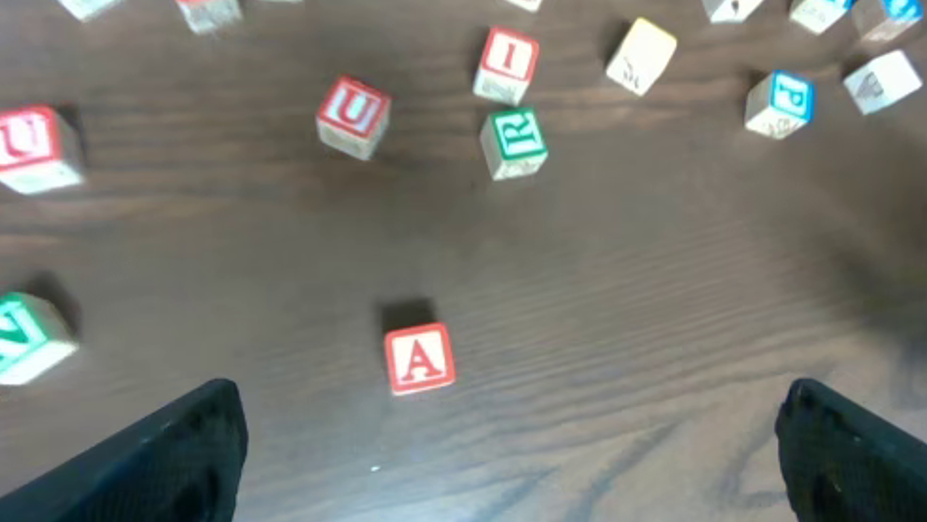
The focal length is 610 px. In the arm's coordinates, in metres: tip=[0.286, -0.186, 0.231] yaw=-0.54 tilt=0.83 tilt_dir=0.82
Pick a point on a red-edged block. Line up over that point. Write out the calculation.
Red-edged block: pixel (415, 345)
Going straight down, the gripper lands at: (393, 420)
Offset right in the image ≈ 0.007 m
Offset up in the image ≈ 0.035 m
Image right, in the arm's axes = (cos(yaw), sin(yaw)) = (cos(-0.54), sin(-0.54)) = (0.858, -0.514)
Image up, in the arm's axes = (-sin(yaw), cos(yaw)) = (0.514, 0.858)
Move = offset right · image right + offset up · image up = 0.007 · (0.858, -0.514) + 0.035 · (0.514, 0.858) = (0.024, 0.026) m
Target = tip + move = (0.286, -0.186) + (0.024, 0.026) = (0.310, -0.160) m
Distance to move = √(0.024² + 0.026²) = 0.035 m
Lined up before moving (within 0.02 m)? 0.035 ≥ 0.02, so no
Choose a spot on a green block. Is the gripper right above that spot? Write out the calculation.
Green block: pixel (14, 340)
Going straight down, the gripper lands at: (393, 420)
Offset right in the image ≈ -0.167 m
Offset up in the image ≈ 0.030 m
Image right, in the arm's axes = (cos(yaw), sin(yaw)) = (cos(-0.54), sin(-0.54)) = (0.858, -0.514)
Image up, in the arm's axes = (-sin(yaw), cos(yaw)) = (0.514, 0.858)
Move = offset right · image right + offset up · image up = -0.167 · (0.858, -0.514) + 0.030 · (0.514, 0.858) = (-0.128, 0.112) m
Target = tip + move = (0.286, -0.186) + (-0.128, 0.112) = (0.158, -0.074) m
Distance to move = √((-0.128)² + 0.112²) = 0.170 m
Lined up (within 0.02 m)? 0.170 ≥ 0.02, so no
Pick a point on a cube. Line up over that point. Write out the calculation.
Cube: pixel (31, 149)
Going straight down, the gripper lands at: (393, 420)
Offset right in the image ≈ -0.182 m
Offset up in the image ≈ 0.118 m
Image right, in the arm's axes = (cos(yaw), sin(yaw)) = (cos(-0.54), sin(-0.54)) = (0.858, -0.514)
Image up, in the arm's axes = (-sin(yaw), cos(yaw)) = (0.514, 0.858)
Move = offset right · image right + offset up · image up = -0.182 · (0.858, -0.514) + 0.118 · (0.514, 0.858) = (-0.096, 0.195) m
Target = tip + move = (0.286, -0.186) + (-0.096, 0.195) = (0.190, 0.009) m
Distance to move = √((-0.096)² + 0.195²) = 0.217 m
Lined up before moving (within 0.02 m)? 0.217 ≥ 0.02, so no
